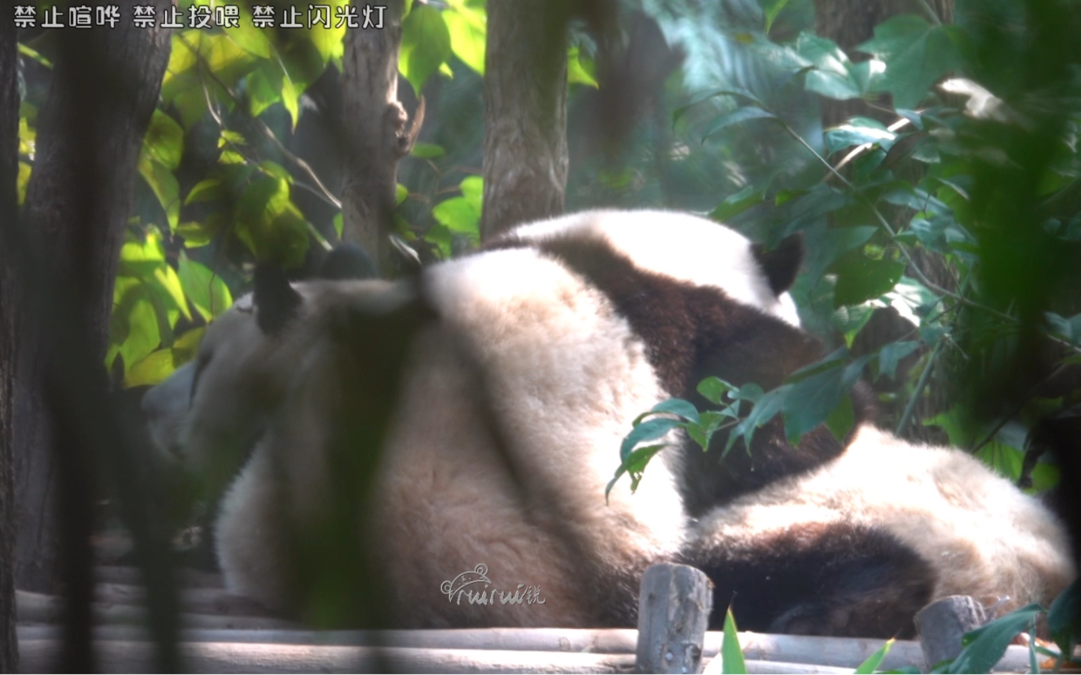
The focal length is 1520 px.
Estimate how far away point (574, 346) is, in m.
2.825
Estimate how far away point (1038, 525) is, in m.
3.031
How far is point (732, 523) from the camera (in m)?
2.934
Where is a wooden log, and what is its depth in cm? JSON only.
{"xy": [533, 640], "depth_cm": 257.3}
